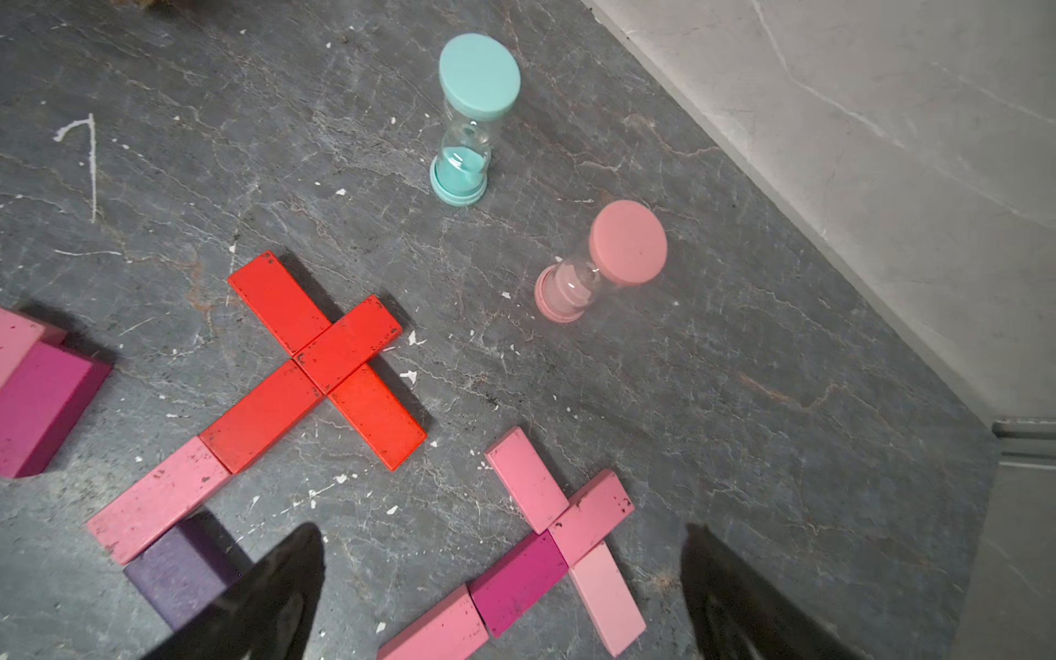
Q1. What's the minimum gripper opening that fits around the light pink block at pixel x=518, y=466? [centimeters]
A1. 2.8 centimeters

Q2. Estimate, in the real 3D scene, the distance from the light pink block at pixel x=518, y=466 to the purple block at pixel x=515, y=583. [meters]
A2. 0.065 meters

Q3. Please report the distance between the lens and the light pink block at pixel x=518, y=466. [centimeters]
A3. 24.4 centimeters

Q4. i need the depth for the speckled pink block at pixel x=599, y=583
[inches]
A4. 9.6 inches

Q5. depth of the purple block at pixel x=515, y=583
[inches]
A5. 9.1 inches

